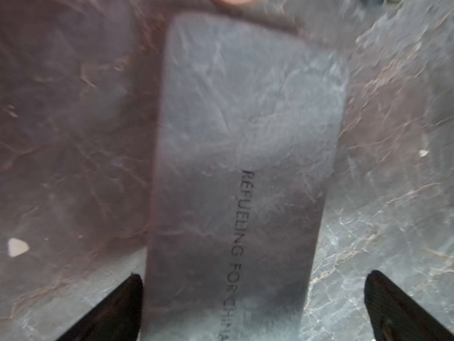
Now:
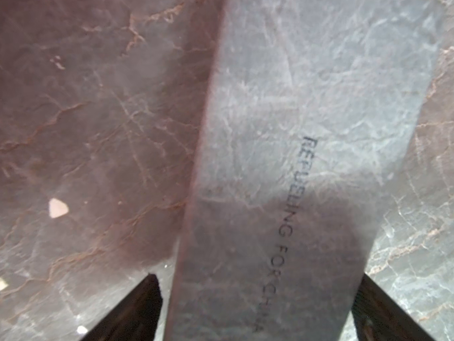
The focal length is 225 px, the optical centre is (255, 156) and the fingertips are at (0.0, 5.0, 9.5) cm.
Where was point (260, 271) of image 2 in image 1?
[219, 287]
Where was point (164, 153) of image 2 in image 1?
[121, 188]
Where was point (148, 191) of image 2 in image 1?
[109, 223]
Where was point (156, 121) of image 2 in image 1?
[112, 159]
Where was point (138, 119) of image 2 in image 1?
[94, 158]
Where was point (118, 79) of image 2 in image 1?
[73, 123]
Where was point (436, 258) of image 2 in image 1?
[376, 259]
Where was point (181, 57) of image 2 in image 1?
[132, 101]
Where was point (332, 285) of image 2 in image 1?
[284, 290]
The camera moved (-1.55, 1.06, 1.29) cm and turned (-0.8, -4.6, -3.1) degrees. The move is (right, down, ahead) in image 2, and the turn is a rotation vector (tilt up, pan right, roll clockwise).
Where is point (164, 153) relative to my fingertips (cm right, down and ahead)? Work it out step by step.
In image 1: (121, 188)
Lens distortion: small, but non-square pixels can throw off triangulation
Depth by eye ~ 10.1 cm
Right of the camera = (x - centre x) * depth / focal length = (164 - 255) * 10.1 / 225 = -4.1 cm
Down from the camera = (y - centre y) * depth / focal length = (153 - 156) * 10.1 / 225 = -0.1 cm
Offset = (right, down, depth) - fingertips = (-4.1, -0.1, 10.1) - (0.0, 5.0, 9.5) = (-4.1, -5.1, 0.6) cm
Would closing now pinch that exact spot? no
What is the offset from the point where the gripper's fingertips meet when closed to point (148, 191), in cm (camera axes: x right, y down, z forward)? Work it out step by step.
In image 1: (109, 223)
Lens distortion: small, but non-square pixels can throw off triangulation
Depth by eye ~ 10.4 cm
Right of the camera = (x - centre x) * depth / focal length = (148 - 255) * 10.4 / 225 = -4.9 cm
Down from the camera = (y - centre y) * depth / focal length = (191 - 156) * 10.4 / 225 = 1.6 cm
Offset = (right, down, depth) - fingertips = (-4.9, 1.6, 10.4) - (0.0, 5.0, 9.5) = (-4.9, -3.4, 0.9) cm
Would closing now pinch that exact spot? no
